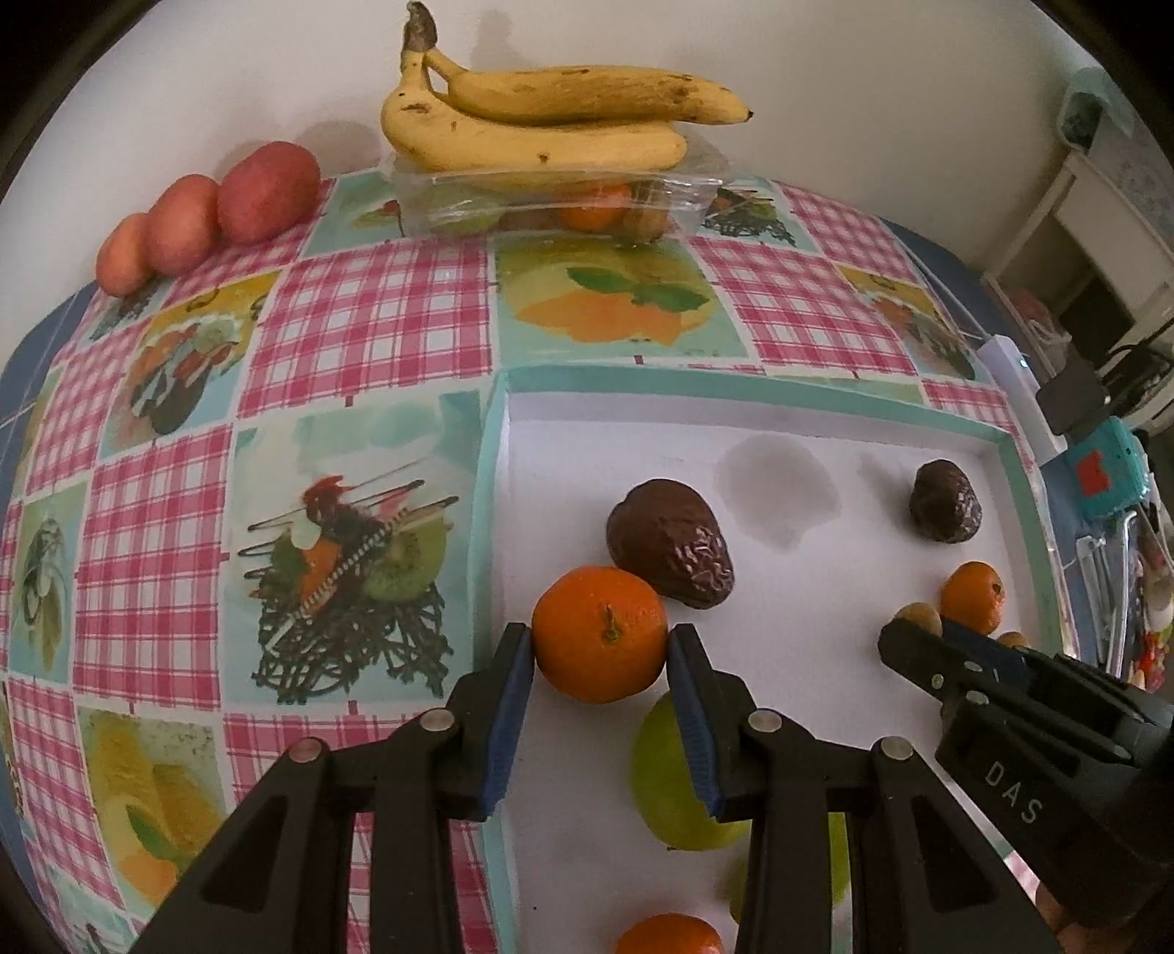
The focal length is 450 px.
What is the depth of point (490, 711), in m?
0.079
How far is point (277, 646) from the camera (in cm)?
12.8
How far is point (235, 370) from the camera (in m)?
0.160
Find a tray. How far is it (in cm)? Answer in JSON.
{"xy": [577, 866], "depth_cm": 11.4}
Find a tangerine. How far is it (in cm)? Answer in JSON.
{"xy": [601, 624], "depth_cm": 11.0}
